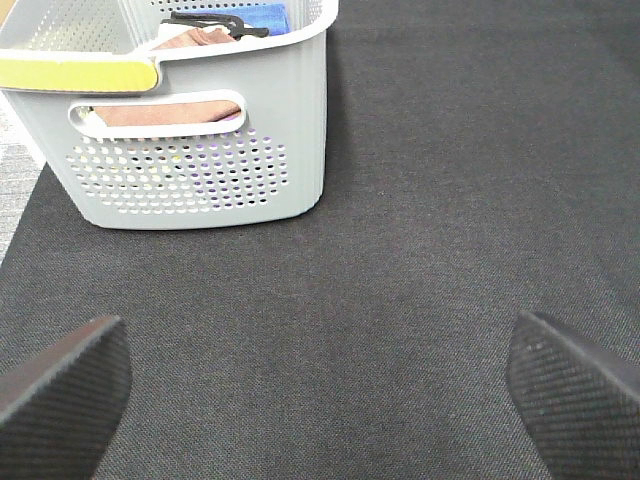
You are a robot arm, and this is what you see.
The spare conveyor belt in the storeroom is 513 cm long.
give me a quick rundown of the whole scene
A light grey plastic basket with a yellow piece along its rim sits at the upper left on a dark woven-looking surface. It holds some cloth-like items in brownish-pink, blue, white and black. The rest of the surface is empty, and two dark ribbed gripper fingers show at the lower left and right.
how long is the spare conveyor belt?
The spare conveyor belt is 513 cm long.
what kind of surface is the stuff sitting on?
A black, fabric-like surface.
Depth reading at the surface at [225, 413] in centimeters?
32.8 centimeters.
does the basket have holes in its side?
Yes, its side is perforated with lots of small holes.
